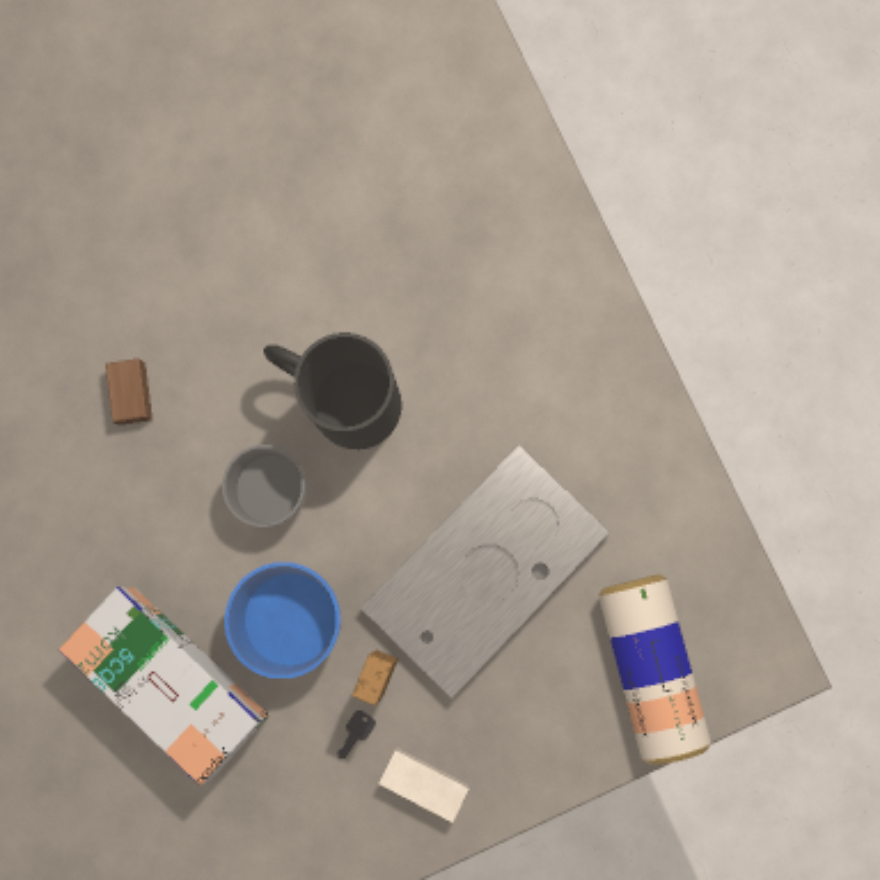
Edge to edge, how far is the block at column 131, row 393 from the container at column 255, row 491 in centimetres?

8

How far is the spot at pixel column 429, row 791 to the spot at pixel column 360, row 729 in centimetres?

7

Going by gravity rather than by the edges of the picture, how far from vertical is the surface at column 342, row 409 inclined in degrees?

90

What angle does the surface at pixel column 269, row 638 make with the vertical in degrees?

89

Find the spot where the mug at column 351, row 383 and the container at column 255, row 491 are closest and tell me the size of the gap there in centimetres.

3

